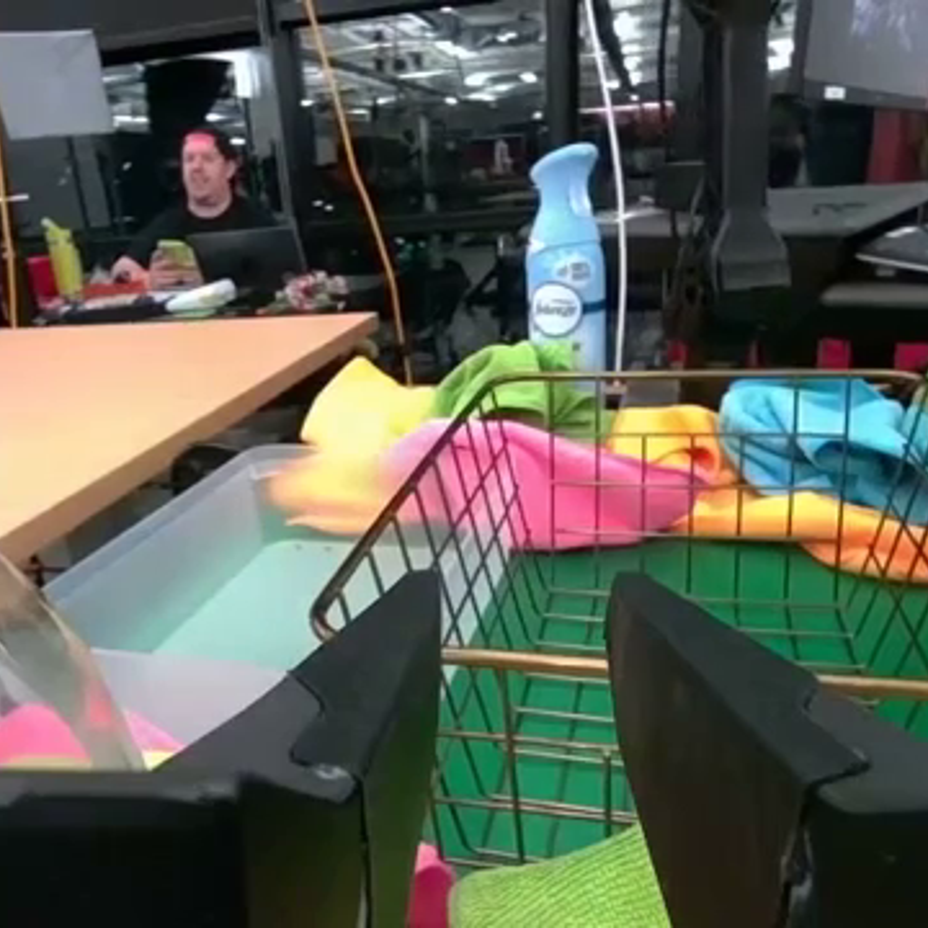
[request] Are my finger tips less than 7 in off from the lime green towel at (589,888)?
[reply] yes
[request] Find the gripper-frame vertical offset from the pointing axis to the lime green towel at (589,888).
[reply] 4.4 in down
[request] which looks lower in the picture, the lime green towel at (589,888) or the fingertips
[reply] the lime green towel at (589,888)
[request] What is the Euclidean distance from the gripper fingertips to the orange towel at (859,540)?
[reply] 17.4 in
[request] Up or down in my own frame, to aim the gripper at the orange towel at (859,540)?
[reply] down
